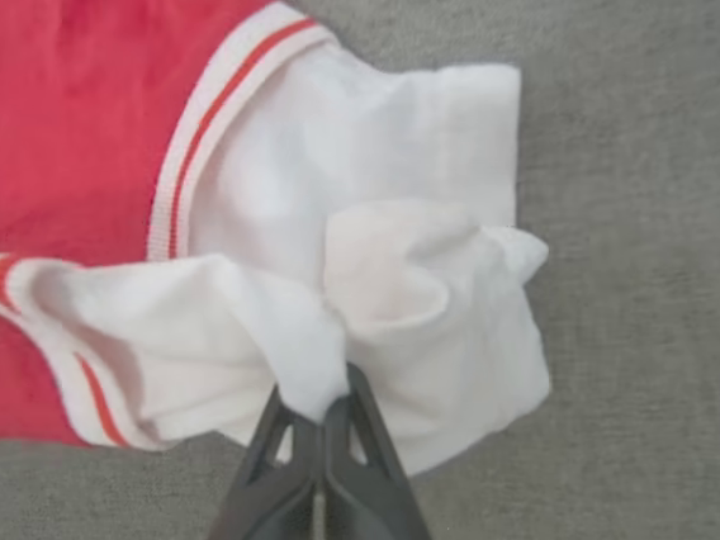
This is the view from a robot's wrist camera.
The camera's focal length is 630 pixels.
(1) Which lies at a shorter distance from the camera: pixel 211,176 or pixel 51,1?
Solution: pixel 211,176
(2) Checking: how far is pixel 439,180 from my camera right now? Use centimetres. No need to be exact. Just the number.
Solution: 15
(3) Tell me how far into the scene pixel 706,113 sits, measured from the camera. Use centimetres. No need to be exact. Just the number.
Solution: 16
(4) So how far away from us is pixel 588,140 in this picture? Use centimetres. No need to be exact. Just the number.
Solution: 17
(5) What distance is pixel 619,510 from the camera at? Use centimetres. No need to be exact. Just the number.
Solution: 16
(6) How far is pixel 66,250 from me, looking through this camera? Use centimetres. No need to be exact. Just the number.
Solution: 18
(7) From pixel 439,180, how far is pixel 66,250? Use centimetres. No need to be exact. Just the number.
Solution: 11
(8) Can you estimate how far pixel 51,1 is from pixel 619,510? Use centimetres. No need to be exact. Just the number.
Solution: 22
